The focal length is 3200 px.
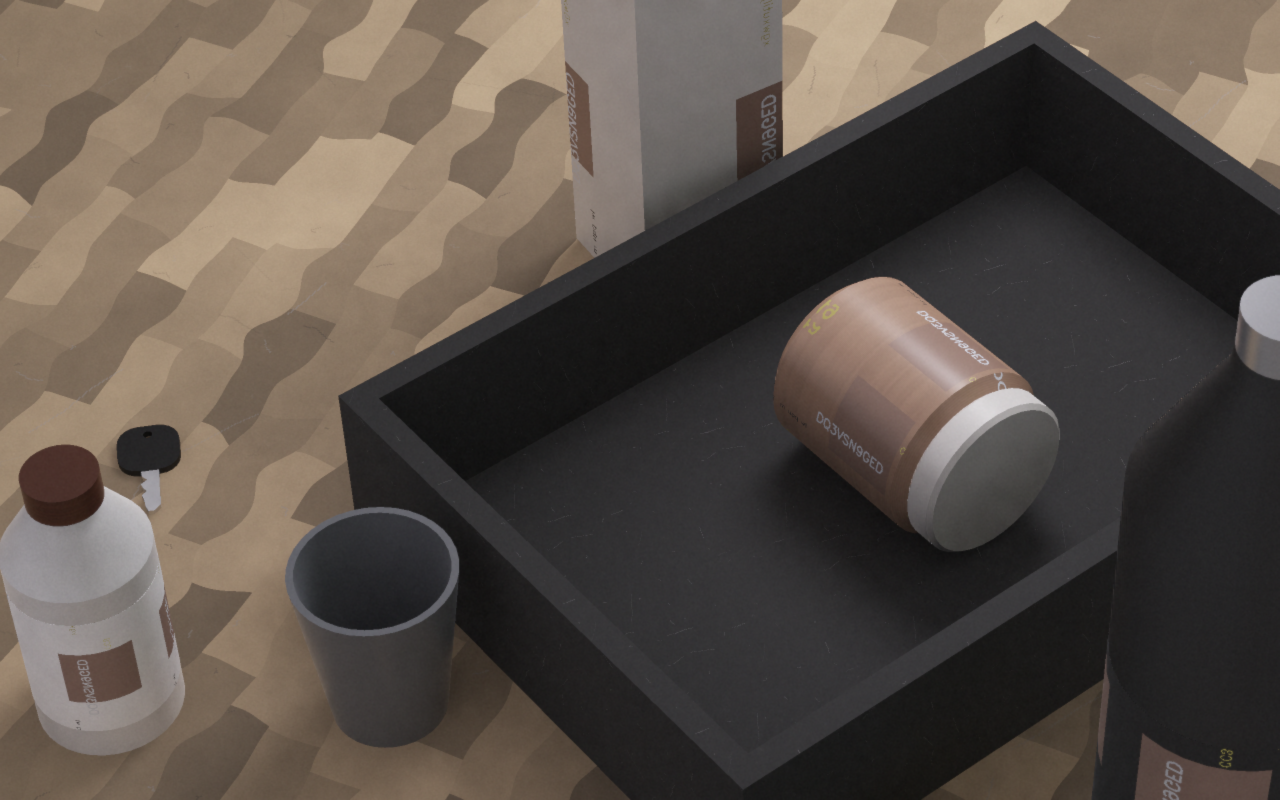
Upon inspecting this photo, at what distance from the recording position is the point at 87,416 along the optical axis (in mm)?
1395

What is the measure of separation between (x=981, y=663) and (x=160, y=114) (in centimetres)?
54.9

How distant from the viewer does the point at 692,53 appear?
1.34 m

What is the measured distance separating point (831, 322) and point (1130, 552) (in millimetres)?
304

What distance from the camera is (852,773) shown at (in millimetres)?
1184

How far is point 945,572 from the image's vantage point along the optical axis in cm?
130.8

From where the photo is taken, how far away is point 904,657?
1.18m

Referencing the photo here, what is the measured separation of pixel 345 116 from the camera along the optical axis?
153.6 centimetres

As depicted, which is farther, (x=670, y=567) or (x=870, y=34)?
(x=870, y=34)

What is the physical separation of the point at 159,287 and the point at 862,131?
0.33m

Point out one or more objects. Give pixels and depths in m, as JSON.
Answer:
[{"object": "jar", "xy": [915, 414], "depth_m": 1.273}, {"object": "cup", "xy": [374, 592], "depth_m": 1.264}]

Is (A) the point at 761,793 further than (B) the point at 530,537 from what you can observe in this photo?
No

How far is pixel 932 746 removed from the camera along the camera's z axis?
3.974ft

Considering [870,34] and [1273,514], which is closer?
[1273,514]

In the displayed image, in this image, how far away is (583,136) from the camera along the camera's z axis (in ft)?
4.62

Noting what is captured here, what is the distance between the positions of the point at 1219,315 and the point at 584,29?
12.13 inches

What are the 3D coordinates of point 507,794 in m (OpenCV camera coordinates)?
(-0.051, 0.153, 1.238)

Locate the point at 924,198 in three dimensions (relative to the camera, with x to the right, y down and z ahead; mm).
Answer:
(129, -91, 1451)
